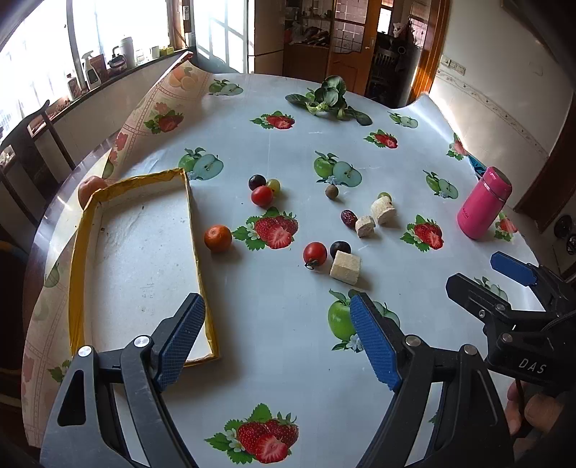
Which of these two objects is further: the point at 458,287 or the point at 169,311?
the point at 169,311

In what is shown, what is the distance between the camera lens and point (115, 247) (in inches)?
11.03

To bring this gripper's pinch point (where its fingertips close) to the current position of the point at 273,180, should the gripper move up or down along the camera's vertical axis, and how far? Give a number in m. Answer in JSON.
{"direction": "up", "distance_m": 0.123}

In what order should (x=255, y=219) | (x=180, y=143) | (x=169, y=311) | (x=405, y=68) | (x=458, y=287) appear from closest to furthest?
(x=458, y=287), (x=169, y=311), (x=255, y=219), (x=180, y=143), (x=405, y=68)

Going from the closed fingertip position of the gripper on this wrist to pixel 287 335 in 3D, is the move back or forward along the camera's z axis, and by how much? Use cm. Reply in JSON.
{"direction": "forward", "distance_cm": 9.6}

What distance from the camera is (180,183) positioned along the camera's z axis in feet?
1.15

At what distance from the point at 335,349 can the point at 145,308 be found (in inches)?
9.10

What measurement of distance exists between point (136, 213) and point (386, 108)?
0.71 metres

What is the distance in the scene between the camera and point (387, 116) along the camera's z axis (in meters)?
0.52

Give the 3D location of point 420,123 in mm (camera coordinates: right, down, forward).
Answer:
(425, -333, 492)

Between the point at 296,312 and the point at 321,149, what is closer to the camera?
the point at 296,312

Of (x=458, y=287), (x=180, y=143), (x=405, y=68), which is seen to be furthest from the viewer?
(x=405, y=68)

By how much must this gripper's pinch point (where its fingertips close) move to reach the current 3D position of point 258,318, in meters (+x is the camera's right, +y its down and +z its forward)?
(-0.021, 0.058, 0.110)

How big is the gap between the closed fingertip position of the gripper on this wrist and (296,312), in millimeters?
127

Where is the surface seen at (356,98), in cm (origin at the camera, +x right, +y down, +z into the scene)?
(23.0, -39.8, 52.2)

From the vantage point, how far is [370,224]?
0.29m

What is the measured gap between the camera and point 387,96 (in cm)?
234.6

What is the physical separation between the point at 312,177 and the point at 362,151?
0.15 m

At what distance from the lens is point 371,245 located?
0.30m

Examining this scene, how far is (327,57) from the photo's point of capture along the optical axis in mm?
1554

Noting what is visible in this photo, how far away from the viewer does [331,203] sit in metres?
0.35

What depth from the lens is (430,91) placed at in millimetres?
1340

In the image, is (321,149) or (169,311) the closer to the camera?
(169,311)

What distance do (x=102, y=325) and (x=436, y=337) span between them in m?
0.44

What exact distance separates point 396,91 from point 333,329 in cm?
325.1

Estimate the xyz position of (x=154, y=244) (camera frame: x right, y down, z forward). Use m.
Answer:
(-0.177, 0.012, 0.288)

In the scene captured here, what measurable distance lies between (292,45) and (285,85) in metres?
1.65
